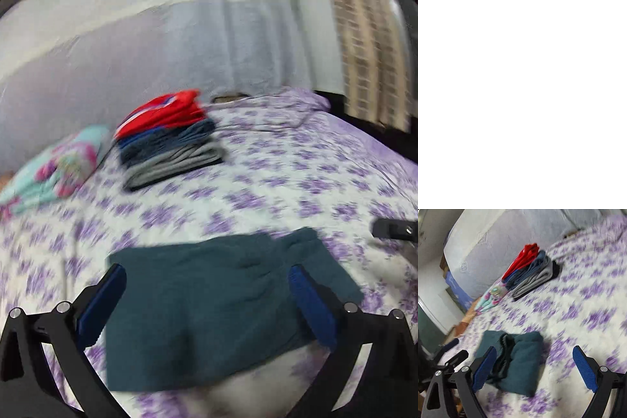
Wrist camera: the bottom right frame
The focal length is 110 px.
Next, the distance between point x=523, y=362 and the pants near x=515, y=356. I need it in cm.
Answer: 2.8 centimetres
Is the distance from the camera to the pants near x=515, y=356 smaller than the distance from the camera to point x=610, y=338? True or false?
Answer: false
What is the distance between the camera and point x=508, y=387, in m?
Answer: 0.155 metres
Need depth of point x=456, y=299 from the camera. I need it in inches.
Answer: 70.4 inches
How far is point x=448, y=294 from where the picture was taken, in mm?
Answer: 1707 millimetres
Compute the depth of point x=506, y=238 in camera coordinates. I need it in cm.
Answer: 76.7 centimetres
